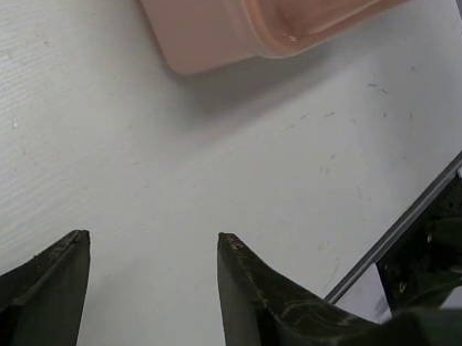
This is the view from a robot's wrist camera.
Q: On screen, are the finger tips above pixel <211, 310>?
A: Yes.
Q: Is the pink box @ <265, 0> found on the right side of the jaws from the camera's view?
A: yes
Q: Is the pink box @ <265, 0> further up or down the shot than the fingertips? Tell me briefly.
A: In the shot, the pink box @ <265, 0> appears further up.
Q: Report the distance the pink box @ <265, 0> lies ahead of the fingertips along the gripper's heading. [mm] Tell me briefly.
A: Estimated 129mm.
